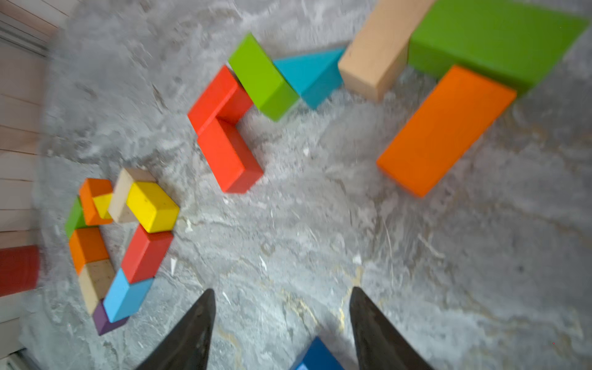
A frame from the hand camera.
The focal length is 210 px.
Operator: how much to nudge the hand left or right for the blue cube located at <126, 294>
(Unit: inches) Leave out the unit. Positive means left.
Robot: +7.1
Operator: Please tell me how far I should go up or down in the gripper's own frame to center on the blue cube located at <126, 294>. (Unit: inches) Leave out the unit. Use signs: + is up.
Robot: -4.9
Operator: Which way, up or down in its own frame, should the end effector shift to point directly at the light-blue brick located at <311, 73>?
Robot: up
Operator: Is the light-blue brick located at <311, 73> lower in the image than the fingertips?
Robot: no
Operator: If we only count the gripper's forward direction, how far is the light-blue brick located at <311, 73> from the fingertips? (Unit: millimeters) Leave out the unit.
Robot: 99
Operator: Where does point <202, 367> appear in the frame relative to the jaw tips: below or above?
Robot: below
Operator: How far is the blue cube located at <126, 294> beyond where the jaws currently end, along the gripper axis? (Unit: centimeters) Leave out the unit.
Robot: 9.3
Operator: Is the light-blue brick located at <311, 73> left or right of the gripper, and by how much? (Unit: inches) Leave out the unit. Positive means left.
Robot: -0.7
